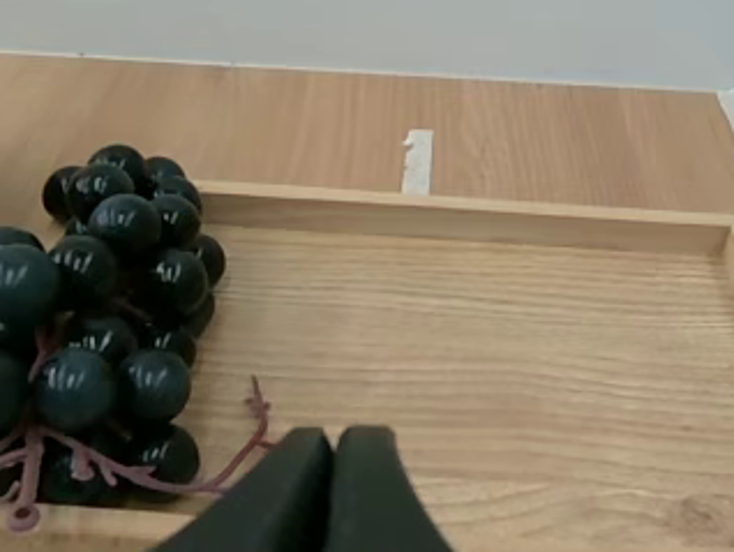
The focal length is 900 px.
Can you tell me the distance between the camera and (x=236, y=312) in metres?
0.317

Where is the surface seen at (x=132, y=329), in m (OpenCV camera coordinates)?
(-0.070, 0.016, 0.276)

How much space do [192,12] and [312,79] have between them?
0.234 feet

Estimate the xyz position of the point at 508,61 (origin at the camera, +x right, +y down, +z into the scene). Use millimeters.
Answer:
(76, -115, 469)

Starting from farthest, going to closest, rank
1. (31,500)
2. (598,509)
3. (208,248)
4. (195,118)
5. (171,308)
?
(195,118)
(208,248)
(171,308)
(598,509)
(31,500)

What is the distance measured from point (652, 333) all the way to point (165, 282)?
165 millimetres

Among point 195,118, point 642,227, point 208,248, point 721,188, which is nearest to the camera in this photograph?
point 208,248

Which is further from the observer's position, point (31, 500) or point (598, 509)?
point (598, 509)

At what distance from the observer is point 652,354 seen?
301 millimetres

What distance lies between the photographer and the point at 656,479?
0.855 feet

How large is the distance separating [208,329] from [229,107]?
0.568 feet

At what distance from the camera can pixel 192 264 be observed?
0.923 ft

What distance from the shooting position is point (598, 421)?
0.278 m

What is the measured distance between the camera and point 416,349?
303 millimetres

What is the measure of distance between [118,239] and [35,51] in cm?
27.0

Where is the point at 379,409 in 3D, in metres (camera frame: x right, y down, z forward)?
(0.004, 0.041, 0.282)

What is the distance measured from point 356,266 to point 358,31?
0.591 feet

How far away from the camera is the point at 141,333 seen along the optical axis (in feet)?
0.911

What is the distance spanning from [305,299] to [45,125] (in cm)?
19.0

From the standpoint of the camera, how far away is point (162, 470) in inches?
9.61

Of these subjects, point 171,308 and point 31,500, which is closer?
point 31,500

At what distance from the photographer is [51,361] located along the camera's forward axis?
237 mm

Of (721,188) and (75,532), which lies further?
(721,188)
